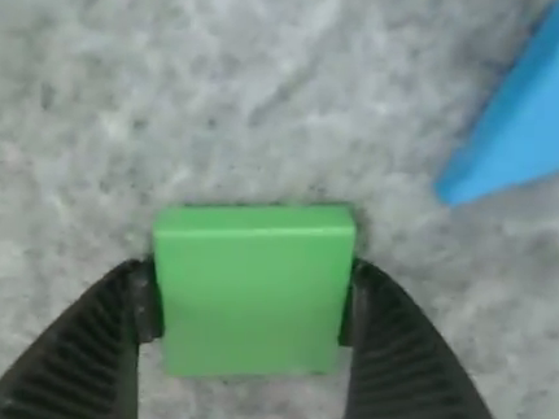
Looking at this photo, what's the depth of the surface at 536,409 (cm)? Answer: approximately 14.0 cm
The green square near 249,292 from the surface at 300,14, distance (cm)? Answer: approximately 5.0 cm
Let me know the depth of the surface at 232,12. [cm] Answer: approximately 9.3 cm
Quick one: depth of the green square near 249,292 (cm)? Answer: approximately 10.8 cm
